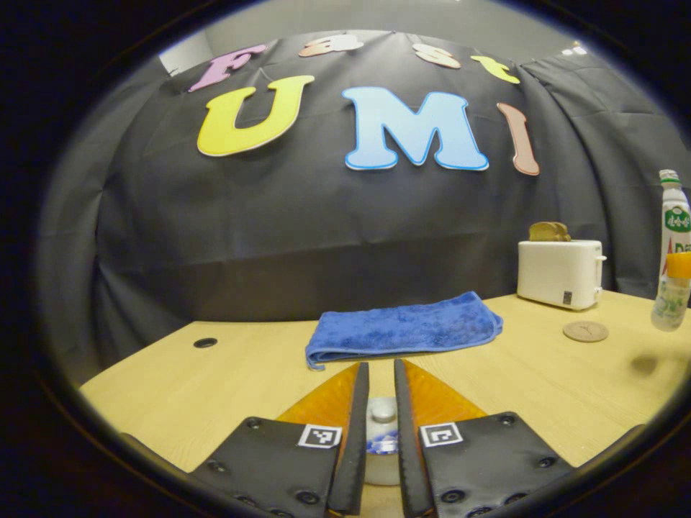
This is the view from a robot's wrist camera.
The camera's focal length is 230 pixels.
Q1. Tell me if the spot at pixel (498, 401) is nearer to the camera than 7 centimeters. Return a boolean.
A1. false

